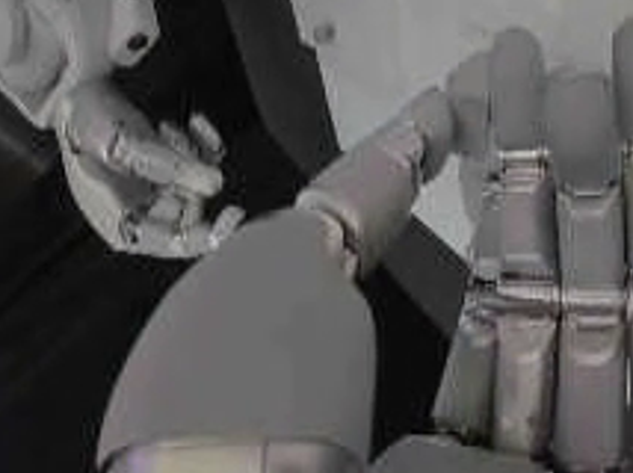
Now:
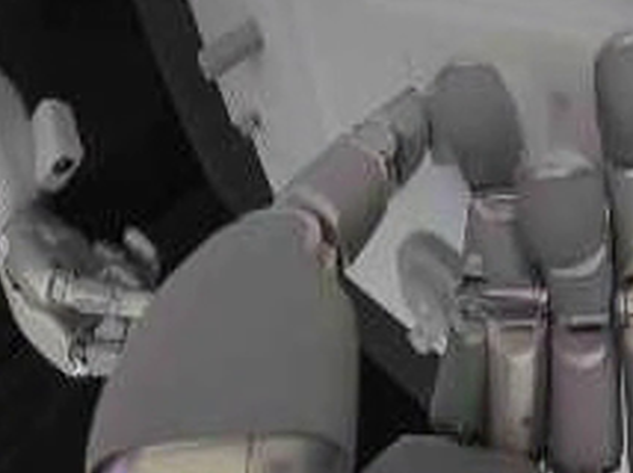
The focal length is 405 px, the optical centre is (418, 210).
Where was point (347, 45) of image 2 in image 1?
out of view
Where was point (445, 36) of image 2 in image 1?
out of view
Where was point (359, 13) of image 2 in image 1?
out of view
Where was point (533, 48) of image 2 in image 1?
out of view
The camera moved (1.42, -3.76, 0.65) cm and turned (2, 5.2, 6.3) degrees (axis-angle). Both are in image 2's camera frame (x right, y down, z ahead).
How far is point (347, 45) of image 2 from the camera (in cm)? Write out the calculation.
In image 1: out of view, so can't triangulate
Depth ≈ 18.3 cm
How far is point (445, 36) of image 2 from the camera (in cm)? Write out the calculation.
In image 1: out of view, so can't triangulate
Depth ≈ 13.6 cm
